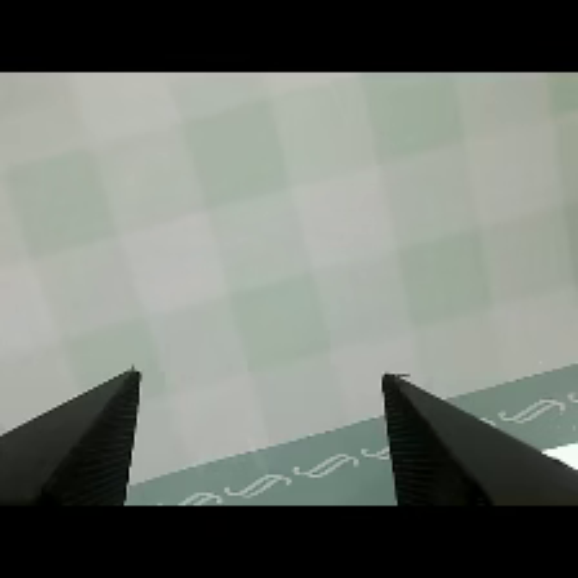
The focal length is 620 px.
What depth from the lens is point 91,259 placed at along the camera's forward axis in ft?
0.874

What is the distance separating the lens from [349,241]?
0.271 metres

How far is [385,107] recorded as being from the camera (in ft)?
0.846

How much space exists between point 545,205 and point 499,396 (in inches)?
3.60

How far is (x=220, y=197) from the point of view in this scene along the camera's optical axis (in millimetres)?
263

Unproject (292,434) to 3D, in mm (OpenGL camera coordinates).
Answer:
(11, -64, -293)

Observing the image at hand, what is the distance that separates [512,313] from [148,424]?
175 millimetres

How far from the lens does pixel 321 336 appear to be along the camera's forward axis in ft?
0.925

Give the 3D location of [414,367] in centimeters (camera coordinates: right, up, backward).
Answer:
(6.8, -3.2, -28.9)

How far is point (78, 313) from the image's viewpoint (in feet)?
0.893

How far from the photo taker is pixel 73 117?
0.252 m

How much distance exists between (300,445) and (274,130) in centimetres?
14.5

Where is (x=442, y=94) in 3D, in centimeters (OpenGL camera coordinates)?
(7.2, 8.5, -25.8)

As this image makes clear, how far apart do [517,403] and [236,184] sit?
0.555 feet

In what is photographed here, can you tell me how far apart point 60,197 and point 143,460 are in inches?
4.96

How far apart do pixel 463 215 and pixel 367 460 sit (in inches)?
4.88

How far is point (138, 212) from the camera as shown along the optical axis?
263 millimetres

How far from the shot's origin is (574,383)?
296 mm
